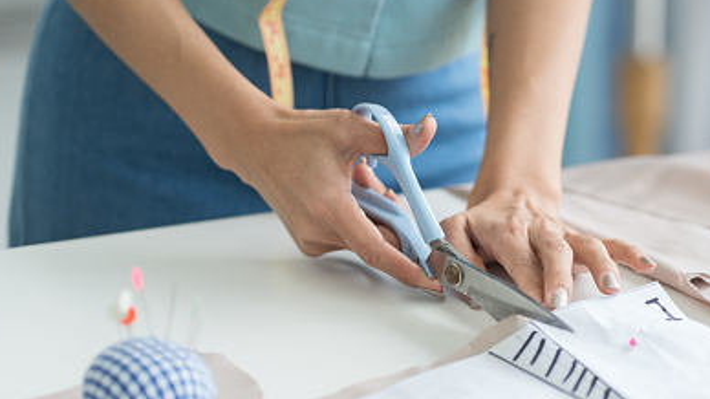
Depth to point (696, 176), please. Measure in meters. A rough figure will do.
1.24 meters
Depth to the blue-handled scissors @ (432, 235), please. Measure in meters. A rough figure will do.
1.02 meters
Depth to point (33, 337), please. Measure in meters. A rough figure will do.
0.96 meters
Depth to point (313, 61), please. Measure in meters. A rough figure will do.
1.28 meters
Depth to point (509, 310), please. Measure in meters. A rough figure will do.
0.97 meters
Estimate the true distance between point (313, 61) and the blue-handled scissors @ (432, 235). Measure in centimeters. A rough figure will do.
30 centimeters
